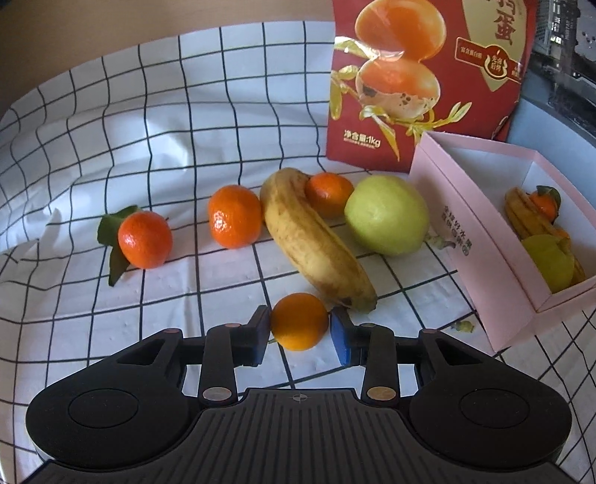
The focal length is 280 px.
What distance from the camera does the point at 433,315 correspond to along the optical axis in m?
0.177

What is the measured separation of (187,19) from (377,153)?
262mm

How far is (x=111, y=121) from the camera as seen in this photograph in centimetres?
21.5

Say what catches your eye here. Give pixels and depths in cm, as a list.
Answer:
- checked cloth (156, 155): 23.9 cm
- banana (314, 237): 17.9 cm
- green pear (387, 215): 18.2 cm

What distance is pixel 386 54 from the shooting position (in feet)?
0.686

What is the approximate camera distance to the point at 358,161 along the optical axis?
0.993ft

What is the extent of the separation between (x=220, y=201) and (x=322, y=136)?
171 millimetres

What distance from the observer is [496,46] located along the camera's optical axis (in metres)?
0.179

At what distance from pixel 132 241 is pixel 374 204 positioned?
0.175 m

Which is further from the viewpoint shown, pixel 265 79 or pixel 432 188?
pixel 265 79

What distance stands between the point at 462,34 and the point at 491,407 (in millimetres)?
301

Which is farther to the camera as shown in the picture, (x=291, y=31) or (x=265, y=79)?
(x=265, y=79)

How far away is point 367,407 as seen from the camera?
0.056 m

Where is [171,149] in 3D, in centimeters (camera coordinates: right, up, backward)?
(-12.3, 9.3, -23.9)

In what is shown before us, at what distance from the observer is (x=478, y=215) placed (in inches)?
6.74

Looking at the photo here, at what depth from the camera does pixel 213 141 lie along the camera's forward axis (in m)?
0.256

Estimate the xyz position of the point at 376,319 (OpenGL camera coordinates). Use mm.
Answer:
(52, -49, -177)

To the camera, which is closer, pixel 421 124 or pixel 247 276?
pixel 247 276
